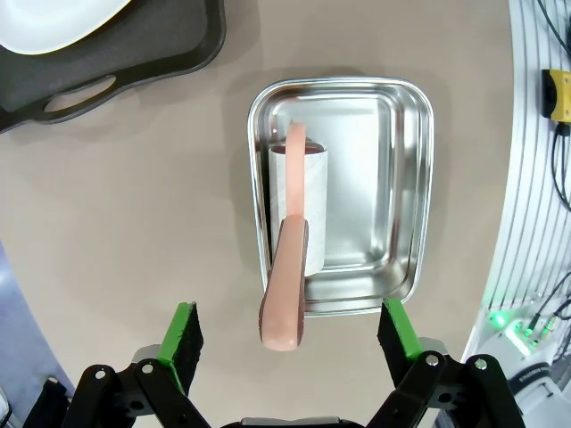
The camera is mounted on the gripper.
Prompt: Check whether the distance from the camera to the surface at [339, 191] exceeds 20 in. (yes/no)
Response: no

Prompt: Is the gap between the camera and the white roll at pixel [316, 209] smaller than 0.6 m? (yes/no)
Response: yes

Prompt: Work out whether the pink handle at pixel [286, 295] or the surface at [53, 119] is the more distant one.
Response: the surface at [53, 119]

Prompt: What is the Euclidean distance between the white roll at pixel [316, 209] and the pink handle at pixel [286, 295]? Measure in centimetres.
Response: 11.8 cm

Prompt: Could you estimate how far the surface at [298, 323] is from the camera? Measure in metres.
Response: 0.128 m

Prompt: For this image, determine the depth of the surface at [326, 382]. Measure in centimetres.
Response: 37.5 cm

